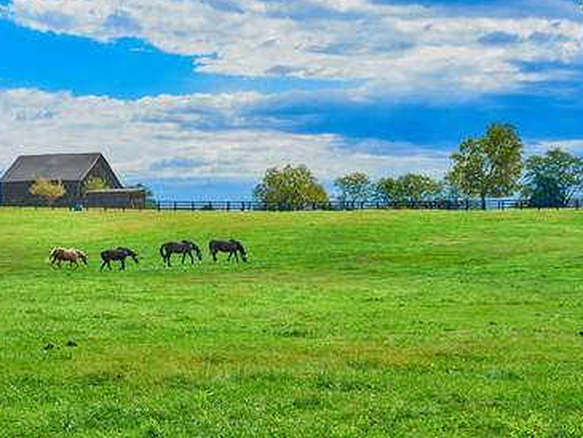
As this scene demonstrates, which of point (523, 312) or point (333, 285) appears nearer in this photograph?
point (523, 312)

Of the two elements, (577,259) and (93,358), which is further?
(577,259)

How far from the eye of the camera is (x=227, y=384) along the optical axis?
14428 mm

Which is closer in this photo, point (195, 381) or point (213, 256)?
point (195, 381)

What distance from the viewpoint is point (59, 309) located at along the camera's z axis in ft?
86.5

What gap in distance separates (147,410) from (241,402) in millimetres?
1452

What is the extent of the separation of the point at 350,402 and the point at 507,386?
9.61ft

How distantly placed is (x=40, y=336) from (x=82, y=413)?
8.28 metres

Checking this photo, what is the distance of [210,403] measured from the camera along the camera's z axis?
12.9 metres

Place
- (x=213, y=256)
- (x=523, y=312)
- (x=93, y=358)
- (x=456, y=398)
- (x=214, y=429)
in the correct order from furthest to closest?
(x=213, y=256)
(x=523, y=312)
(x=93, y=358)
(x=456, y=398)
(x=214, y=429)

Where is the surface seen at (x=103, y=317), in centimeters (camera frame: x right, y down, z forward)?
(-505, 264, 2424)

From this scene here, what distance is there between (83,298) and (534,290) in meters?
17.4

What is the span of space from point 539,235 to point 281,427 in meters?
56.9

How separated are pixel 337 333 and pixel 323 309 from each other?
5.93 meters

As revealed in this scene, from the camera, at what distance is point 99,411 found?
12234mm

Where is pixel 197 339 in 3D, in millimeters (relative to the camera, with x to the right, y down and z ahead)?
(-2046, 2620, 19782)

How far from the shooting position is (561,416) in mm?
12769

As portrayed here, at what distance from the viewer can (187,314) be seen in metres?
25.1

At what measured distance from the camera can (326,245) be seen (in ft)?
201

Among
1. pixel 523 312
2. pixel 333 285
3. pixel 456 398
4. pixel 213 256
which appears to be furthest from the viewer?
pixel 213 256

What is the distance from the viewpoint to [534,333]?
72.3 feet

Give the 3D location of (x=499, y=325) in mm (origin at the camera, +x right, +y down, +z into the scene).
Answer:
(5269, 2709, 23855)

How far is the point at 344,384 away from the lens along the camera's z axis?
48.0 ft
